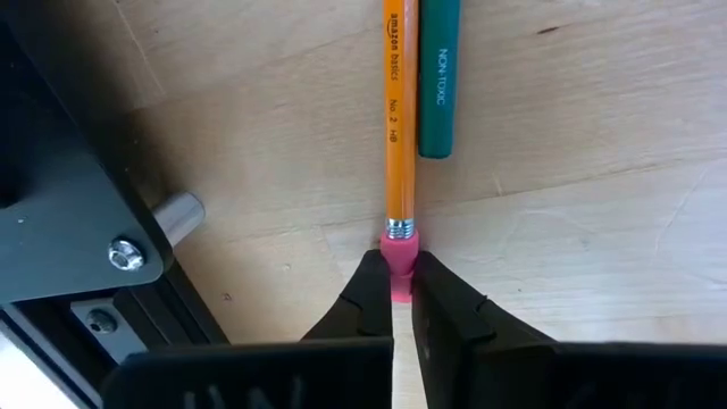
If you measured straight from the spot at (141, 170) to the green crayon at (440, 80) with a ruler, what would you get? around 9.5 cm
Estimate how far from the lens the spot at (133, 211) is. around 9.2 cm
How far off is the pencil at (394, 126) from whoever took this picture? around 8.5 cm
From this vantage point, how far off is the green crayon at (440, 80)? around 8.0 cm
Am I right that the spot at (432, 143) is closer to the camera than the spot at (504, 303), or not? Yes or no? yes
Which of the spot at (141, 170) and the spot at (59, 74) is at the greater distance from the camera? the spot at (141, 170)
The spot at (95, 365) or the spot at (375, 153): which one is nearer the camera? the spot at (375, 153)
